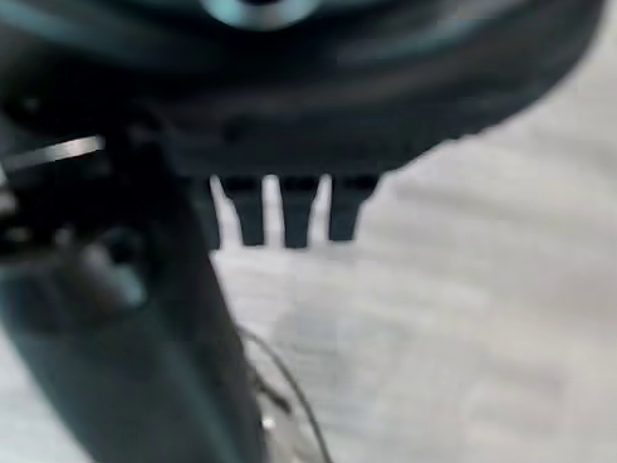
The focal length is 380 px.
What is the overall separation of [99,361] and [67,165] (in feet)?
0.11

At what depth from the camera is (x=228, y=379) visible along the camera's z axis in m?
0.09

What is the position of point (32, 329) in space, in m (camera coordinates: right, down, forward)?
(-0.045, 0.016, 0.059)

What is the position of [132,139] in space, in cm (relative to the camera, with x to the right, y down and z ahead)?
(-2.9, -1.5, 6.2)

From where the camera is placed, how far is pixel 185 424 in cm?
7.9

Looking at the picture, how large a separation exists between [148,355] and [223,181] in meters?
0.06

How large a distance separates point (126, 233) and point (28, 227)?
1.6cm

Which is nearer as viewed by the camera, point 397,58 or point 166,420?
point 397,58

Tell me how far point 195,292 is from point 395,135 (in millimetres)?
46

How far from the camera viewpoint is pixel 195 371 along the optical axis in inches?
2.91

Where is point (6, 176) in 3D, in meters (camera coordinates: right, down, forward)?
(-0.049, -0.009, 0.061)

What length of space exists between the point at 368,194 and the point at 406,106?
60 mm

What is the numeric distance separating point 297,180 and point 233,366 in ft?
0.18

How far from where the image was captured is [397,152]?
2.83 inches

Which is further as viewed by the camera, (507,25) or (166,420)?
(166,420)

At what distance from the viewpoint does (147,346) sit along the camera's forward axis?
6.6 cm

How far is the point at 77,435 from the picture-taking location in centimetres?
7.3

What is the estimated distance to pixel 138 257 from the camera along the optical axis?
63 mm

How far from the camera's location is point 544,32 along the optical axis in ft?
0.17

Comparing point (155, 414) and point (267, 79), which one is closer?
point (267, 79)

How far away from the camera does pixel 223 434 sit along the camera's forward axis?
0.09 metres
